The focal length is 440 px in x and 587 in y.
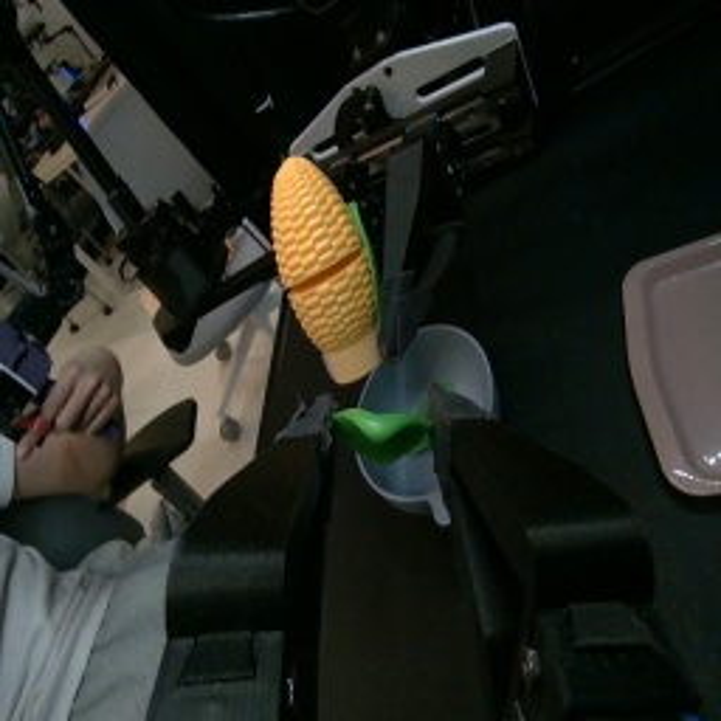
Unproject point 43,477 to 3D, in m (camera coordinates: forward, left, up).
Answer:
(0.736, 0.536, -0.150)

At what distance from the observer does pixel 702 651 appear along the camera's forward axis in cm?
23.6

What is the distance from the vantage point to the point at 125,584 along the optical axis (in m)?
0.711

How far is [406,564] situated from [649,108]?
0.418m

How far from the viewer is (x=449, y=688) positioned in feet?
0.954

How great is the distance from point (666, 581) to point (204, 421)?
1.777 meters

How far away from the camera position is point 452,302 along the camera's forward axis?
1.517ft

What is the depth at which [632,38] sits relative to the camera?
50.7cm

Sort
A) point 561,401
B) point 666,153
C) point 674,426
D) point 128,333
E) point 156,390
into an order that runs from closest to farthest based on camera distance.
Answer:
point 674,426
point 561,401
point 666,153
point 156,390
point 128,333

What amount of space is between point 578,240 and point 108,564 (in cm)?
88.7

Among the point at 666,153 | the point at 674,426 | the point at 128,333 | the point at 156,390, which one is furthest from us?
the point at 128,333

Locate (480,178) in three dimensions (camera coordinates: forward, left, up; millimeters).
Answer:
(539, -143, 164)

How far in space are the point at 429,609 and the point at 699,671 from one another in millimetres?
159

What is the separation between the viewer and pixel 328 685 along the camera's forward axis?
334 millimetres

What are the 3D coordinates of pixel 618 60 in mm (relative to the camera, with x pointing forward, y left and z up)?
(501, -292, 256)

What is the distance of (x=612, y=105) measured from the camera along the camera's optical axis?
47.7 cm

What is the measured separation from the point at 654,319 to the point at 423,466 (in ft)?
0.653

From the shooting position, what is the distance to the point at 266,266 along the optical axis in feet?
2.254

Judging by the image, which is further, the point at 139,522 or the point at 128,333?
the point at 128,333

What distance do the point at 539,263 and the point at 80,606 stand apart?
771mm

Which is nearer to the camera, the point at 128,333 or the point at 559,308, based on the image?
the point at 559,308

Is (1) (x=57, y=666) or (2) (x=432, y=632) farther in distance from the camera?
(1) (x=57, y=666)

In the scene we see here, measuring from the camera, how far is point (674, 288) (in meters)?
0.338
